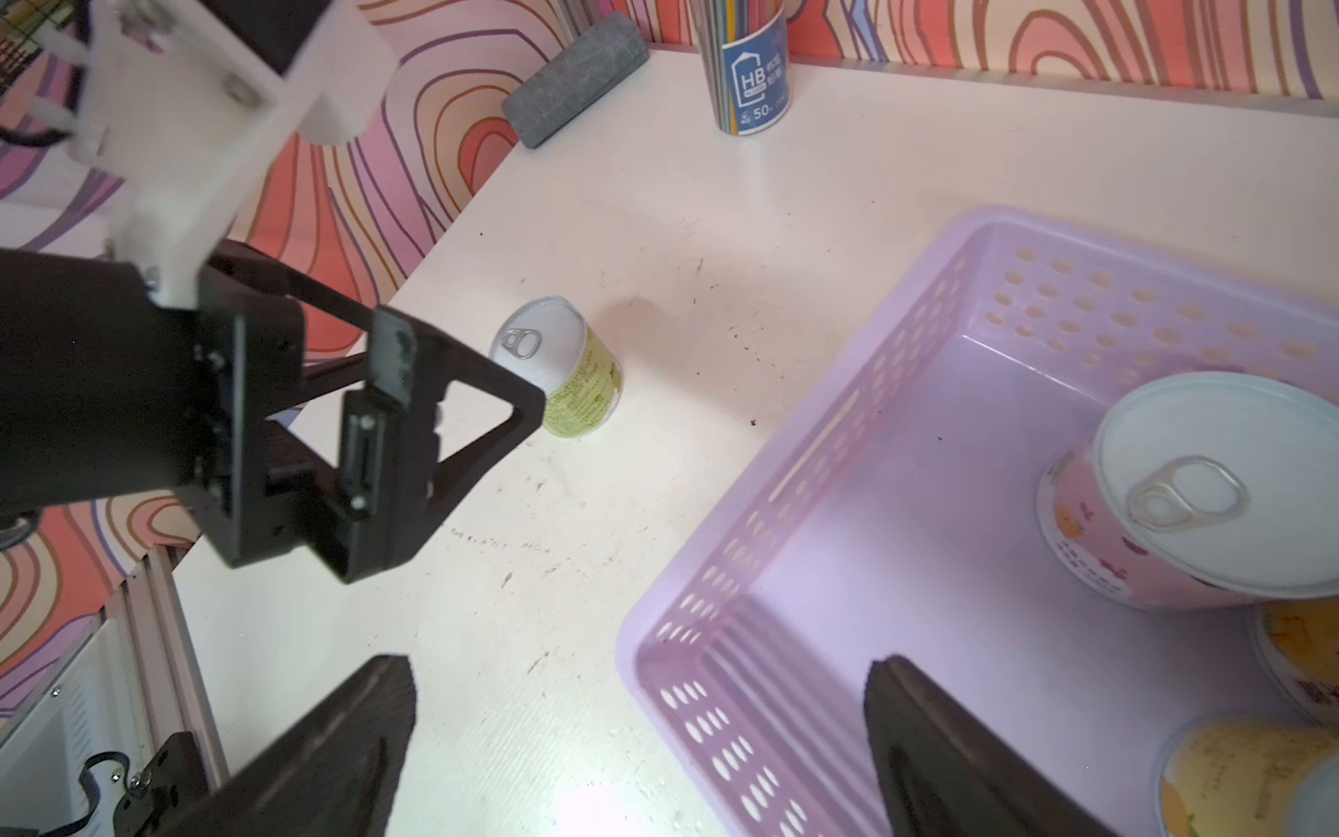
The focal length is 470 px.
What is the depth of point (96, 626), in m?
0.472
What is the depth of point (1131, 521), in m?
0.172
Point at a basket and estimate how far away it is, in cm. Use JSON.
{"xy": [867, 550], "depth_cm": 25.3}
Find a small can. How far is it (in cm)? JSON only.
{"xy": [546, 344], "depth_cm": 31.5}
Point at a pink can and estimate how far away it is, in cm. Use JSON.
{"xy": [1188, 515], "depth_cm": 16.6}
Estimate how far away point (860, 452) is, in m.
0.273
